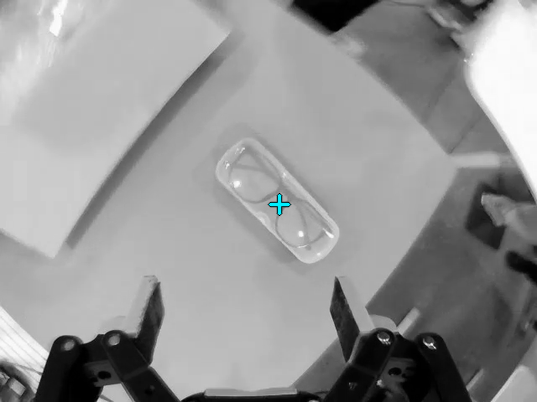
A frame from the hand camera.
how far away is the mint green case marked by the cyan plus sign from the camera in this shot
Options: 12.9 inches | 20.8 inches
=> 12.9 inches
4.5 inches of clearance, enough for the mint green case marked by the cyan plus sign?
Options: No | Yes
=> Yes
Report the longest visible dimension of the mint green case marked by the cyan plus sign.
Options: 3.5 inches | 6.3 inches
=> 6.3 inches
